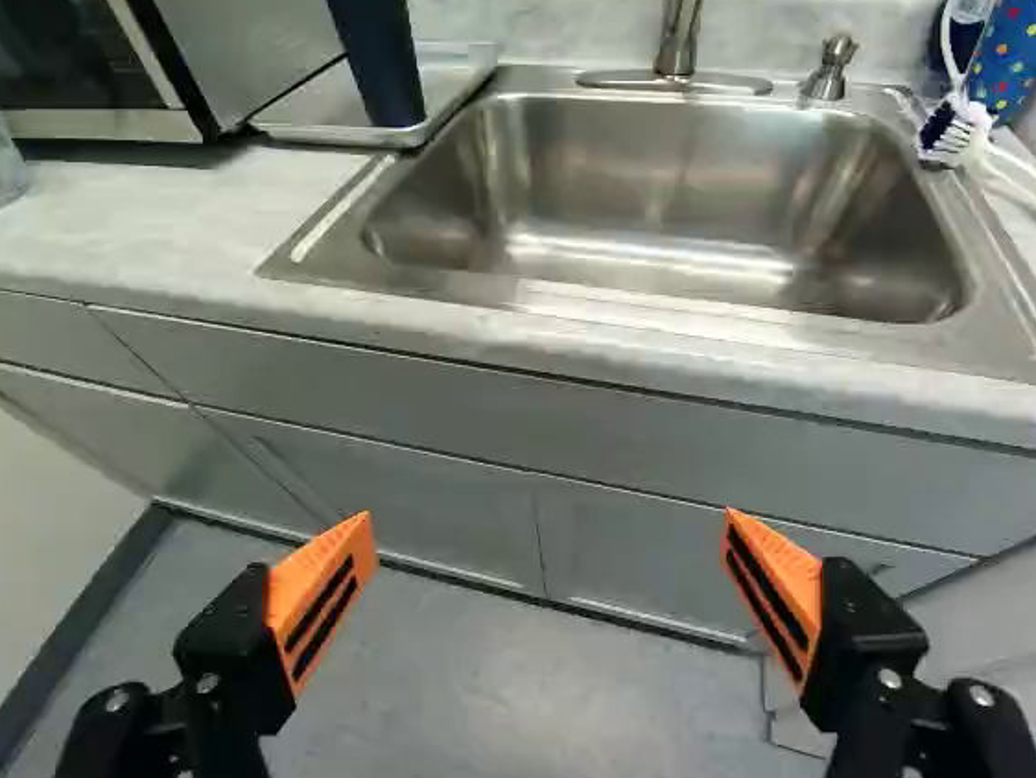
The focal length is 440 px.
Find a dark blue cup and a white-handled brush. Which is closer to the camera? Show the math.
Dark blue cup: pixel (373, 41), depth ~ 46.5 cm
White-handled brush: pixel (953, 133), depth ~ 40.8 cm
Compare the depths: 40.8 < 46.5
Answer: white-handled brush
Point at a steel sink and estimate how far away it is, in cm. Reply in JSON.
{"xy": [675, 203], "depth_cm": 66.5}
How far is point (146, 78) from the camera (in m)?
0.431
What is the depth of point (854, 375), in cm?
29.2
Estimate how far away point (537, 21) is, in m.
0.642
